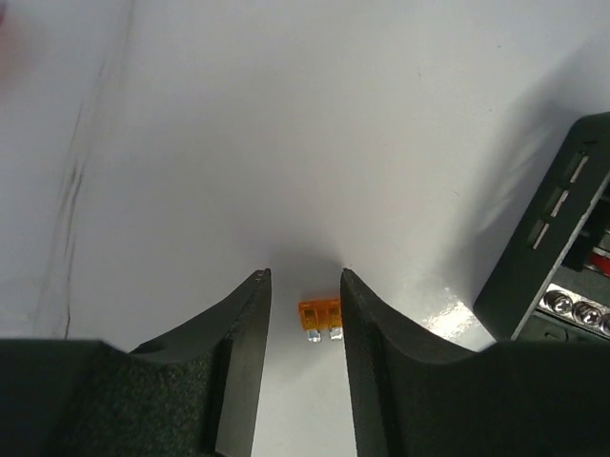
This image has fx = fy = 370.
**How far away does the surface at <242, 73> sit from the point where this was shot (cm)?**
The depth of the surface at <242, 73> is 14.1 cm.

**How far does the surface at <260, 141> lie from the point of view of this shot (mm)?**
The camera sees the surface at <260, 141> at a depth of 145 mm.

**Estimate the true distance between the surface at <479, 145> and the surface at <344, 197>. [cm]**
The surface at <479, 145> and the surface at <344, 197> sit about 5.4 cm from each other.

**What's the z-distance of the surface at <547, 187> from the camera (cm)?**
The surface at <547, 187> has a depth from the camera of 13.4 cm.

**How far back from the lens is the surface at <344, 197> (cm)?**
The distance between the lens and the surface at <344, 197> is 14.6 cm.

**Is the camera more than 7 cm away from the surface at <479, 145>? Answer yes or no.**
Yes

